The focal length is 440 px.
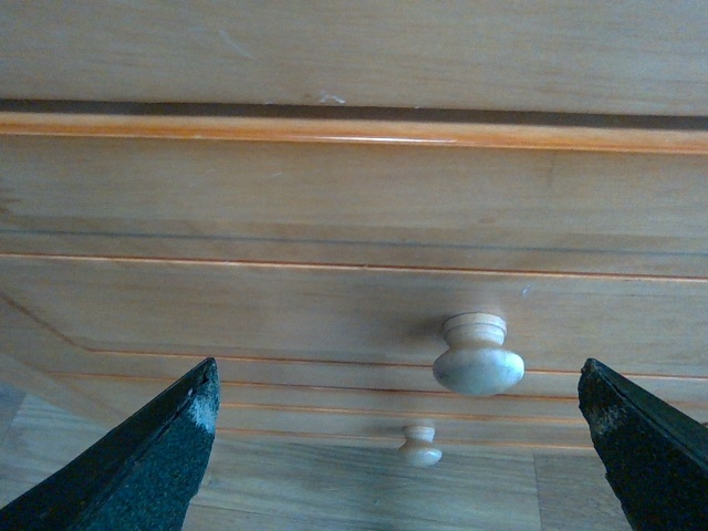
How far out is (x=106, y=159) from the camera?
80 millimetres

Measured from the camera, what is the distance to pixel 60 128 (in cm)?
7.6

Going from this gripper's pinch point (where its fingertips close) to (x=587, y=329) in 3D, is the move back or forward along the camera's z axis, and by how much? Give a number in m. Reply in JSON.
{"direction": "forward", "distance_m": 0.026}

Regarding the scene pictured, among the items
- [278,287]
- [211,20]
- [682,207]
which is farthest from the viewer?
[278,287]

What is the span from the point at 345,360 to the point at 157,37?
0.386 ft

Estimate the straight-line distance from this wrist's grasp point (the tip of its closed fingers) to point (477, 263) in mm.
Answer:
32

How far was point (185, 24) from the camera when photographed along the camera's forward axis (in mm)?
62

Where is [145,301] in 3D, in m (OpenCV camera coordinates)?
(-0.060, 0.009, 0.126)

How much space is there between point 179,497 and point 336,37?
8.4 cm

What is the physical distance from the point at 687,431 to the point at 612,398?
14 mm

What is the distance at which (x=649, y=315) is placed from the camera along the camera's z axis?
11.7cm

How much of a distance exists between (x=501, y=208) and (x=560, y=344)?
0.240 ft

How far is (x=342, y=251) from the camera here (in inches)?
3.92

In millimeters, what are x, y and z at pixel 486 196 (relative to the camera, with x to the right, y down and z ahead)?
(24, -14, 82)

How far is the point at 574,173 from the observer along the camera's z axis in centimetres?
7.6

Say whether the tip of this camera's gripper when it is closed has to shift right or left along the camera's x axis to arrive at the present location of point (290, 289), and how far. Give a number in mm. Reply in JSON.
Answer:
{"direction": "left", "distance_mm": 25}

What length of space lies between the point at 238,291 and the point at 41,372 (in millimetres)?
142

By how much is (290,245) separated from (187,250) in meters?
0.03

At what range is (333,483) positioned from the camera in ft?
1.34

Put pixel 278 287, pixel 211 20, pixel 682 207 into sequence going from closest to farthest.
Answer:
1. pixel 211 20
2. pixel 682 207
3. pixel 278 287

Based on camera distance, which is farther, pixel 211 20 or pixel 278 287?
pixel 278 287

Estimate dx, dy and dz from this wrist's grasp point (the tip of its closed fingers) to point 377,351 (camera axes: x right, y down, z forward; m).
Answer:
(0.000, 0.005, 0.048)

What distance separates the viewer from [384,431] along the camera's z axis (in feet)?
0.88

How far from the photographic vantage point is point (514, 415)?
21.7 cm

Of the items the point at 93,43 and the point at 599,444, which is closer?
the point at 93,43

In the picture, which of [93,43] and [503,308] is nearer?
[93,43]

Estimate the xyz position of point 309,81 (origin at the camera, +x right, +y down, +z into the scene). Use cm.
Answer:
(-0.7, -2.9, 6.8)
